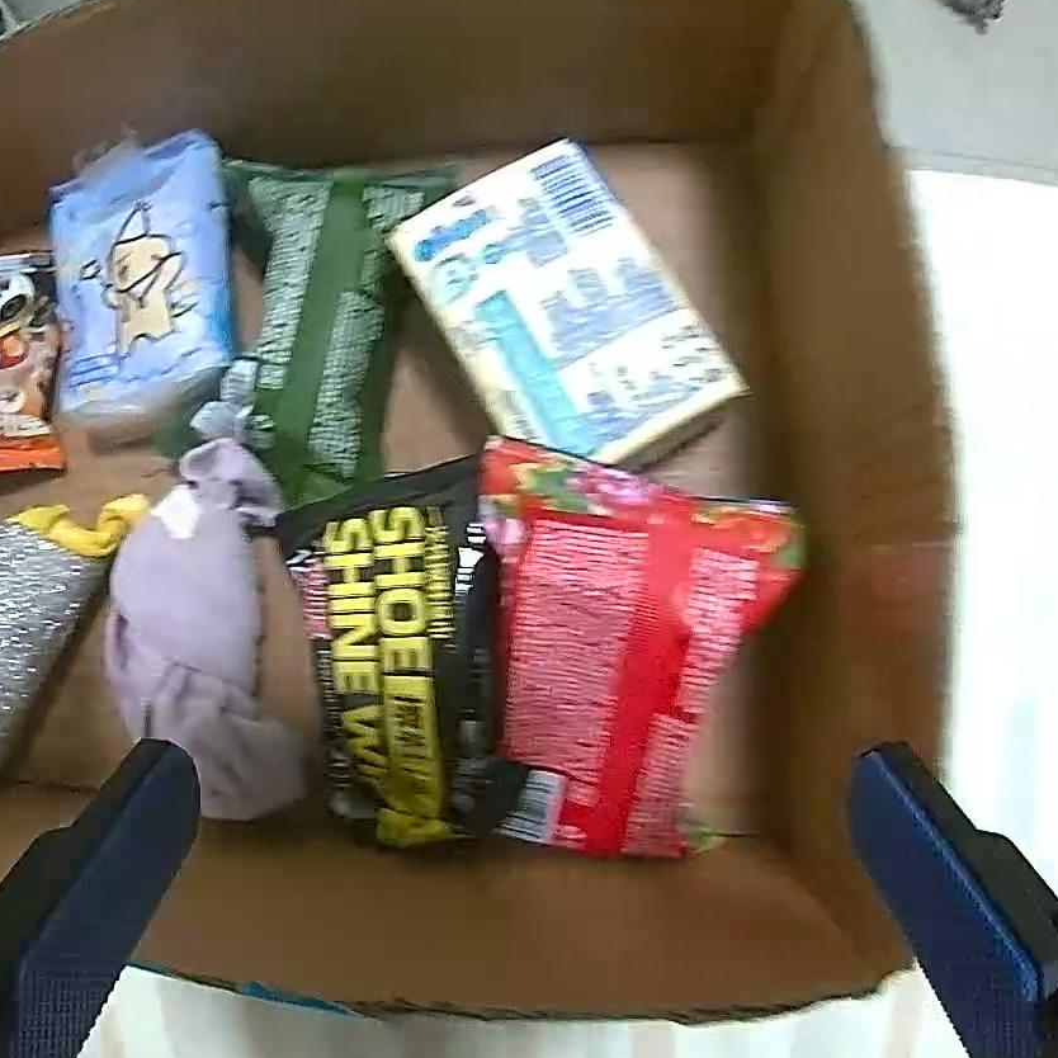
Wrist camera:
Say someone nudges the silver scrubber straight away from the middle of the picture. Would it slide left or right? left
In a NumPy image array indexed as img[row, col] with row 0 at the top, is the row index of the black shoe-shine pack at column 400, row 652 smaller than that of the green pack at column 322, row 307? no
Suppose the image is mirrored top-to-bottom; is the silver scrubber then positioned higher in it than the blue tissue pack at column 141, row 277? yes
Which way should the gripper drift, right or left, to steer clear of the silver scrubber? right
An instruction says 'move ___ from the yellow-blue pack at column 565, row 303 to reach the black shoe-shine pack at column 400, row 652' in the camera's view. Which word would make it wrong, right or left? right
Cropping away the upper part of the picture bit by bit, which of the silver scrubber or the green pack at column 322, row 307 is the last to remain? the silver scrubber
